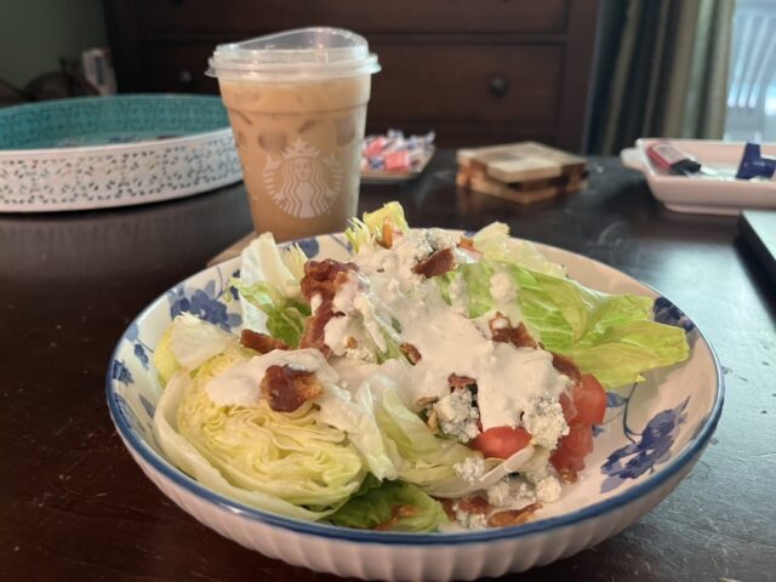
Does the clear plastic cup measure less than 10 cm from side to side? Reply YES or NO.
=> YES
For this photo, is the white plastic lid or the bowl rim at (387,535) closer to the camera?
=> bowl rim
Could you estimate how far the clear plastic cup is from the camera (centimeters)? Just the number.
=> 63
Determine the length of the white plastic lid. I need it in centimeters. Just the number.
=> 10
